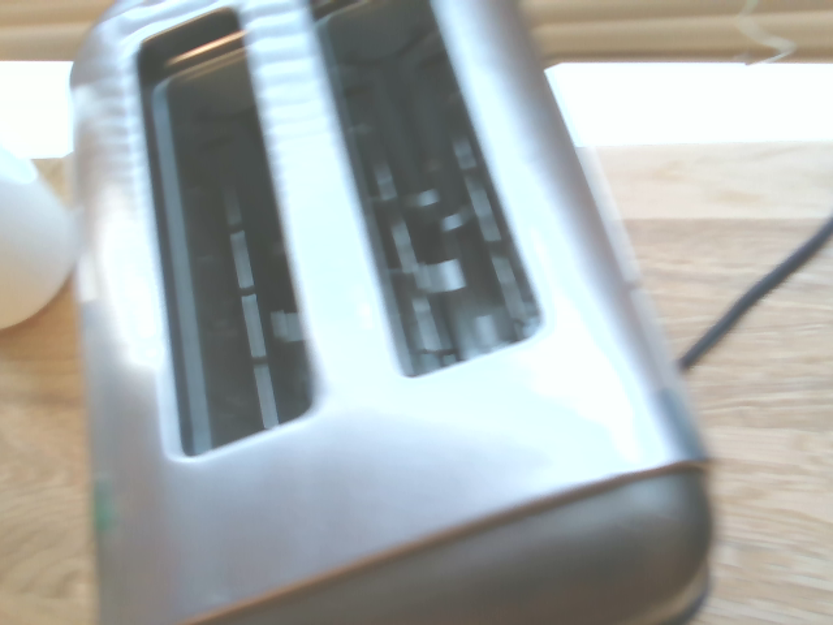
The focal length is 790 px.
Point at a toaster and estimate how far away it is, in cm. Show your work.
Pixel: (365, 327)
Edges: (82, 312), (644, 312)
Apparent span = 644 - 82 = 562 px
Real span ≈ 14.9 cm
Depth = focal length * real span / apparent span = 790 * 14.9 / 562 = 20.9 cm
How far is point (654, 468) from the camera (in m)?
0.168
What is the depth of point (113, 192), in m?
0.235
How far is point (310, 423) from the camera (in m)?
0.184
